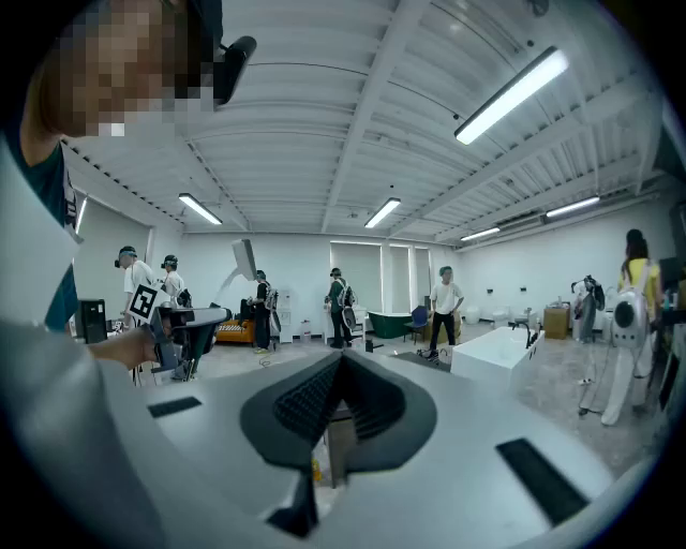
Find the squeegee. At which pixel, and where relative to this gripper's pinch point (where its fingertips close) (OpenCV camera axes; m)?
[245,257], offset (-0.152, -0.082, 0.141)

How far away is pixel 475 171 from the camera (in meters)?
1.674

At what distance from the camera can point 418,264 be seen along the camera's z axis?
498.6 cm

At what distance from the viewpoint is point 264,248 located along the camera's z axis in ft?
12.654

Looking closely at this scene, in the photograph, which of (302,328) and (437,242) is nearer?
(302,328)

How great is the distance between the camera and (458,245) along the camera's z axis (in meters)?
4.902

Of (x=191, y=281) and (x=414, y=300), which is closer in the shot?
(x=191, y=281)

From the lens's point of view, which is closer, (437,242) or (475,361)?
(475,361)

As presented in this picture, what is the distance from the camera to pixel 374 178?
2137 mm

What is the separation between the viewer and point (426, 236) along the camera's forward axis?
4714mm

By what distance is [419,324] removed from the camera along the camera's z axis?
3367 millimetres

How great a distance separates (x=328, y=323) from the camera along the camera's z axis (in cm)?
379.9

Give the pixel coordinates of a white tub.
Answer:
(500,349)

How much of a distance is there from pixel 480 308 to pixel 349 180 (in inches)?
220.01

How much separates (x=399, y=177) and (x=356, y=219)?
1.693m

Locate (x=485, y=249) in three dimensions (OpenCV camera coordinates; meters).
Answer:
(4.611, -0.826, 4.155)

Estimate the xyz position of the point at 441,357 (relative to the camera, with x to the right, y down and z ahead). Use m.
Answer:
(1.332, 1.103, 1.823)

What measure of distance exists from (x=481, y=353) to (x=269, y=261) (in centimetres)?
432.7

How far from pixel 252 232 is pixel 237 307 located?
190.0 cm
